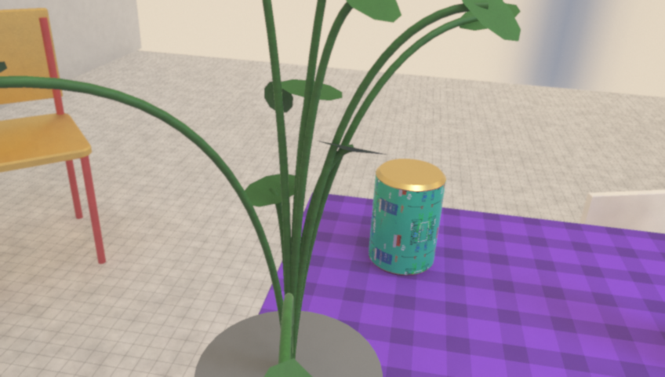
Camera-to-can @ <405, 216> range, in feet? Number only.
1.9
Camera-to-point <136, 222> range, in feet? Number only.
7.7
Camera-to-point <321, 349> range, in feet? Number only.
1.2
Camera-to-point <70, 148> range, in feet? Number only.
6.1
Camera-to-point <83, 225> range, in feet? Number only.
7.6
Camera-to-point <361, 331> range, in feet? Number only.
1.7
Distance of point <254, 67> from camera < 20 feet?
yes
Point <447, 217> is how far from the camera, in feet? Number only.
2.4
